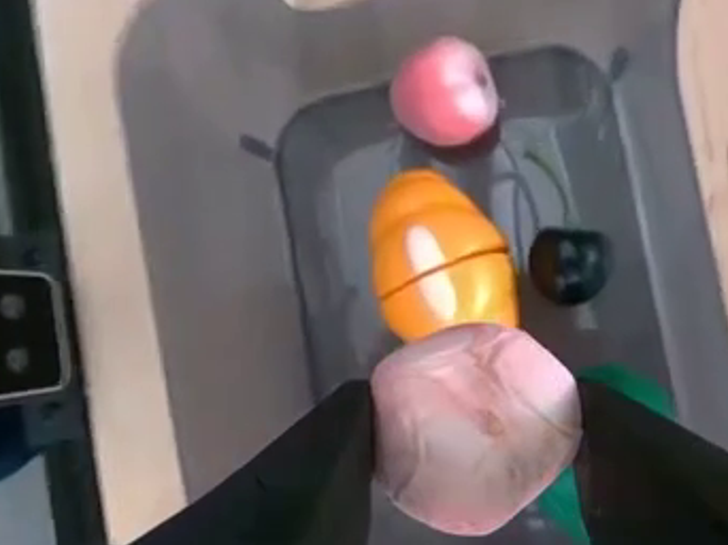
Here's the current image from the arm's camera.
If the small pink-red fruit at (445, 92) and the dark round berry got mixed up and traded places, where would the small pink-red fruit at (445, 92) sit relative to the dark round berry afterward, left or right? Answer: Right
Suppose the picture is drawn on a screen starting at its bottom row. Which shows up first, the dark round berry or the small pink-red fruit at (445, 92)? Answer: The dark round berry
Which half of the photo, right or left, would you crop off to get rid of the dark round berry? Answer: Right
